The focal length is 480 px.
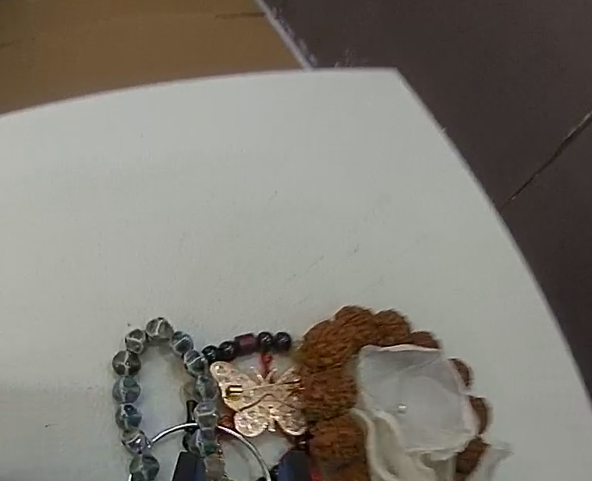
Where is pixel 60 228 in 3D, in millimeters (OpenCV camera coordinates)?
(-98, -9, 186)

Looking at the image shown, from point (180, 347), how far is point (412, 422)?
0.092 meters

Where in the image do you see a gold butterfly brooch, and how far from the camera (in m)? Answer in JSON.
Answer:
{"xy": [262, 397], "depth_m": 0.170}

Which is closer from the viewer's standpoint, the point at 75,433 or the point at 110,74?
the point at 75,433

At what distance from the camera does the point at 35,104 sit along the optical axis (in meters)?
0.798

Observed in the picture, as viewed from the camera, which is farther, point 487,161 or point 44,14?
point 44,14

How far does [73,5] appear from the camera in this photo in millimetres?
1002

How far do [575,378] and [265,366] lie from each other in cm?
17.7

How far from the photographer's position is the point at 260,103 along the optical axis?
262 millimetres

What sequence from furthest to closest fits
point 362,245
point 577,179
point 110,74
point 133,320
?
point 110,74, point 577,179, point 362,245, point 133,320

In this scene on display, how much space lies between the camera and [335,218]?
23.2cm

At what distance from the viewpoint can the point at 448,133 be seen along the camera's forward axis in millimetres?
759

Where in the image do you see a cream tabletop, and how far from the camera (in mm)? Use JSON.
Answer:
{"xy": [0, 284], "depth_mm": 165}

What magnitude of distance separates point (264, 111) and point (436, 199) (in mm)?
106

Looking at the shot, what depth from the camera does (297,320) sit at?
196mm

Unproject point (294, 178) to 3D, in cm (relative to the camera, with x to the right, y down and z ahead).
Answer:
(0.0, -3.1, 23.8)

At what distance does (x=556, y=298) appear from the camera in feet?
2.011

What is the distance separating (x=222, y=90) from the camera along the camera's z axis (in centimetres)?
26.0

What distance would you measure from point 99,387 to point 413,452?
11.4 cm
